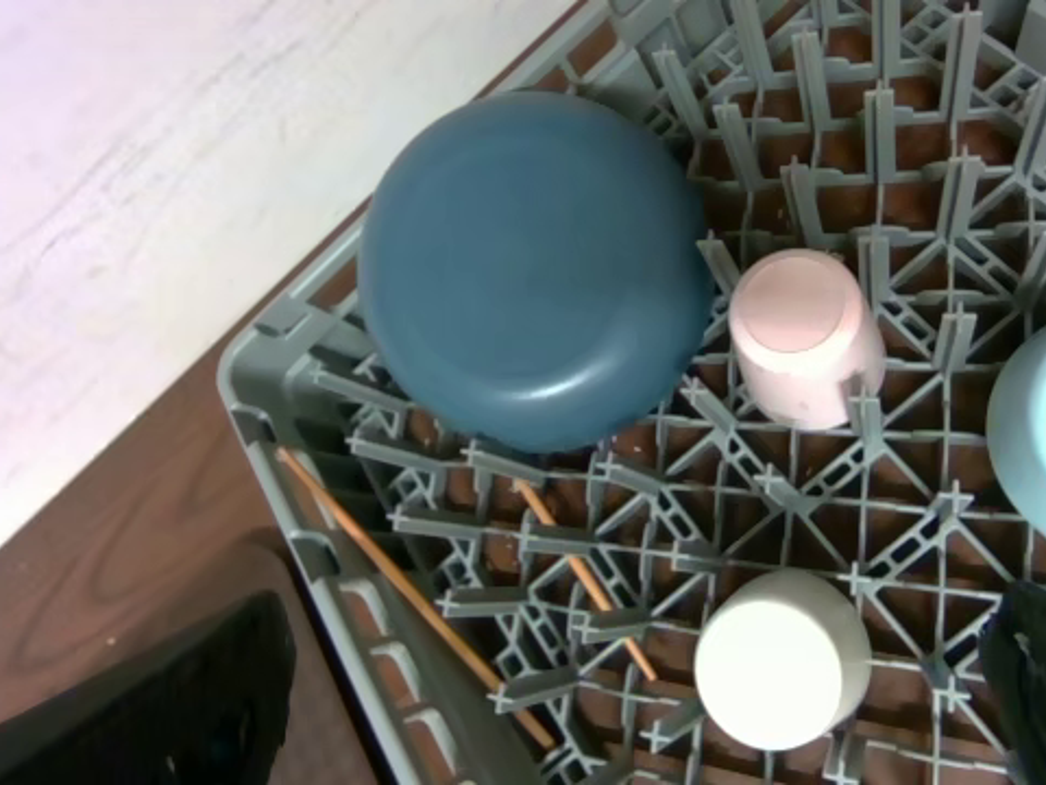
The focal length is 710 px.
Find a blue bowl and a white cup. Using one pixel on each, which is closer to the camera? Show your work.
Blue bowl: pixel (534, 280), depth ≈ 35.2 cm
White cup: pixel (781, 666), depth ≈ 27.2 cm
Compare the depths: 27.2 < 35.2
Closer to the camera: white cup
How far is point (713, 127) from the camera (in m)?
0.45
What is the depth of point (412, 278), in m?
0.36
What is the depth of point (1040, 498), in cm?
27.9
